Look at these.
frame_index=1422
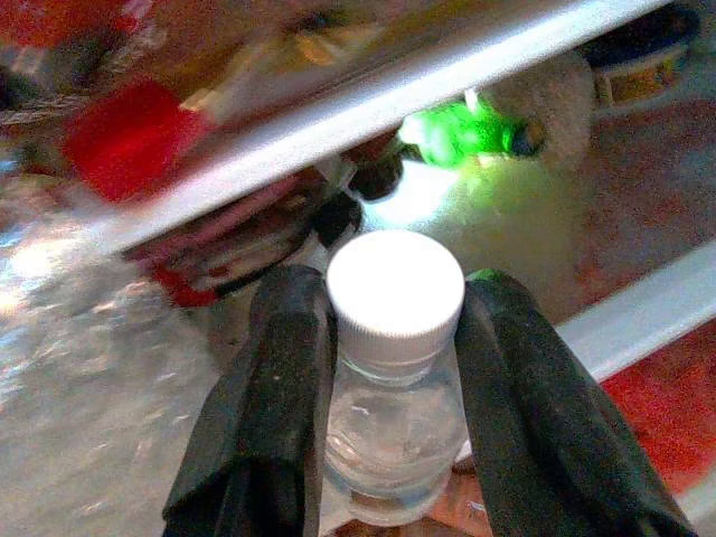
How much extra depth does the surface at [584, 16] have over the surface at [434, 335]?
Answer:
Just about 5.1 centimetres.
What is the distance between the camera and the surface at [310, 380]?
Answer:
The camera is 6.4 centimetres from the surface at [310, 380].
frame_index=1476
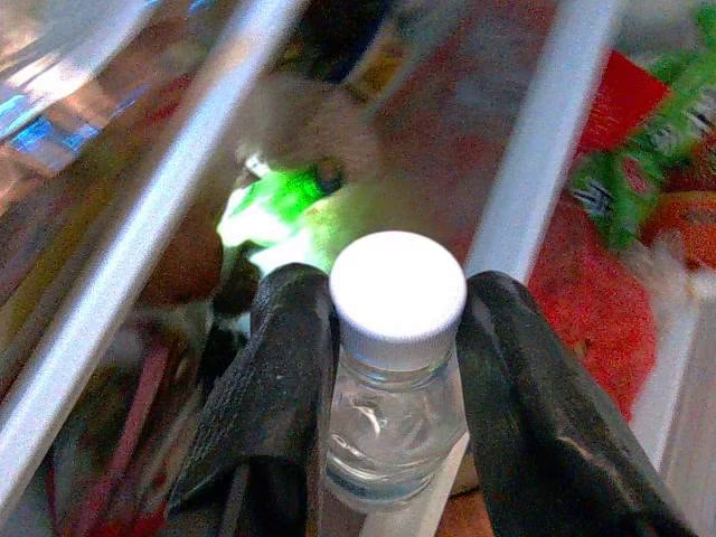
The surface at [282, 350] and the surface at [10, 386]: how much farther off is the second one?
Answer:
Roughly 4.9 centimetres.
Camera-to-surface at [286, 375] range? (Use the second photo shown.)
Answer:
Roughly 6.3 centimetres from the viewpoint.
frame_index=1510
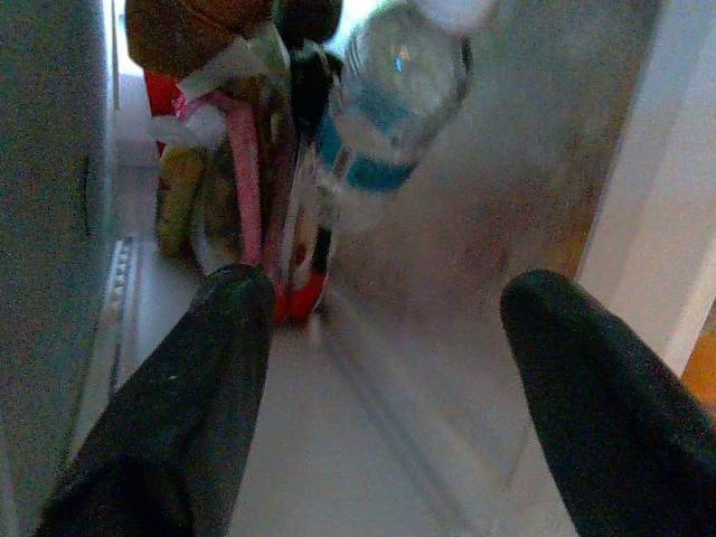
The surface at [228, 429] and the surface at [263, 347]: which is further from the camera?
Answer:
It would be the surface at [263, 347].
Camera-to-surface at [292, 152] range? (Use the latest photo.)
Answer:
It's roughly 32.6 centimetres from the lens.
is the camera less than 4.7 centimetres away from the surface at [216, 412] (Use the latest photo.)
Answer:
No.
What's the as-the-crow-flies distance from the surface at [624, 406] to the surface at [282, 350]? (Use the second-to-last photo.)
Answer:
Just about 34.4 centimetres.
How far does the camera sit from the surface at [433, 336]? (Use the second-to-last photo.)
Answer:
8.7 centimetres.
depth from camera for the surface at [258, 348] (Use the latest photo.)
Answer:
Depth: 8.7 centimetres.
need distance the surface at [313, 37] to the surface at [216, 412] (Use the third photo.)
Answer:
It's about 32.9 centimetres.
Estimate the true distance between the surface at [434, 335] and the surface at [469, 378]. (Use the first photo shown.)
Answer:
Best guess: 1.0 centimetres.
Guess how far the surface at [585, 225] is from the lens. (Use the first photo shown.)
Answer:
About 38.2 centimetres from the camera.
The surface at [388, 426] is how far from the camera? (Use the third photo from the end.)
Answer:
Around 10.9 centimetres.
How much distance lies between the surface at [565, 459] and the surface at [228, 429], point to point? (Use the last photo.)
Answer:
That's roughly 5.7 centimetres.
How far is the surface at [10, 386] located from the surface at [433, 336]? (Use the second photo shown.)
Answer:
It's about 10.9 centimetres.
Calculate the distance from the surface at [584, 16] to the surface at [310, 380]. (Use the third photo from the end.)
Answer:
I'd say 14.0 centimetres.
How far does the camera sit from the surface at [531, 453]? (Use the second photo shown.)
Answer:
That's 6.2 centimetres.
